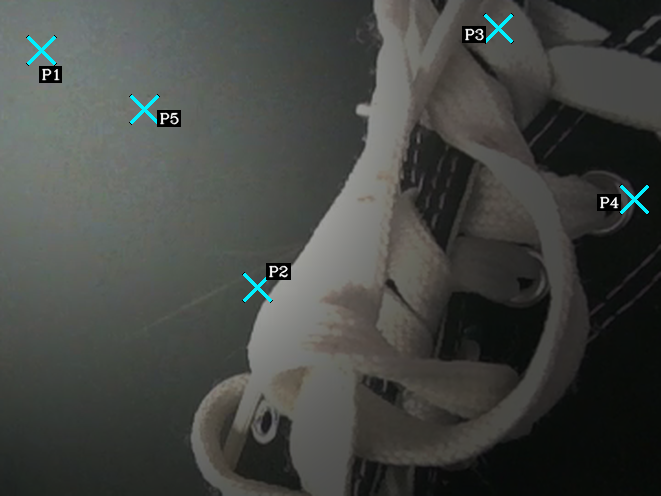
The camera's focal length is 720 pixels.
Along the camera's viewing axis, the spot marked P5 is 25.6 centimetres out.
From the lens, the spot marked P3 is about 10.4 centimetres away.
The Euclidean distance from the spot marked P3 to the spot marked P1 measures 28.0 centimetres.
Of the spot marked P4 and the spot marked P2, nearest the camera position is the spot marked P4.
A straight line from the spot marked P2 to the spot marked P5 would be 9.6 centimetres long.
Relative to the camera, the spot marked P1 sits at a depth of 33.0 centimetres.
